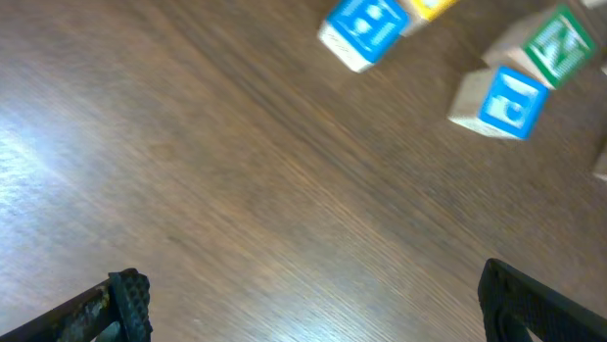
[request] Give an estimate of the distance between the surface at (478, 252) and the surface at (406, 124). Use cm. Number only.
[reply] 10.0
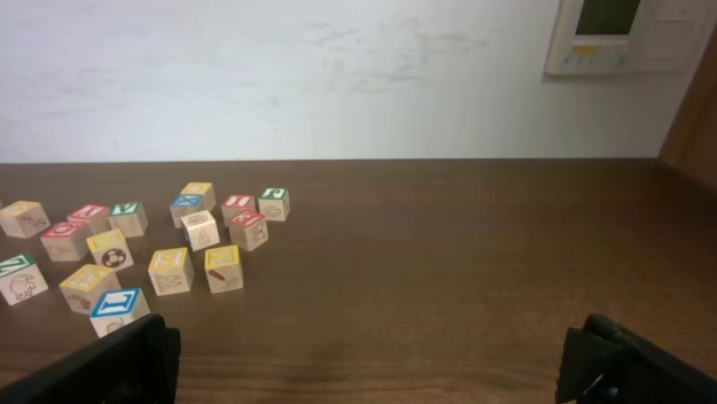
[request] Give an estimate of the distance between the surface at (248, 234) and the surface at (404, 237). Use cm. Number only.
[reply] 17.6
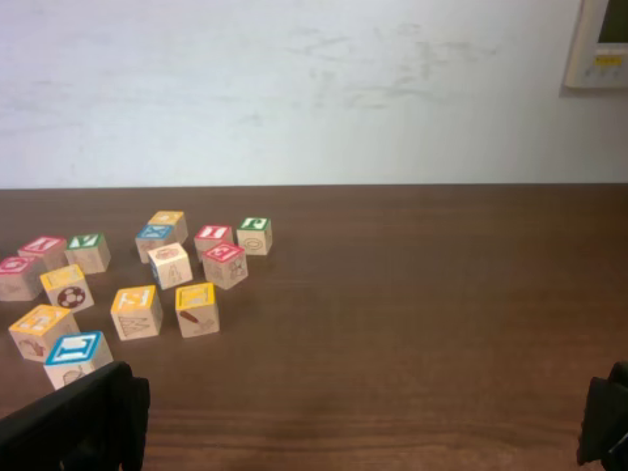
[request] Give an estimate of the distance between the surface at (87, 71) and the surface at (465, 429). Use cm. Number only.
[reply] 59.5
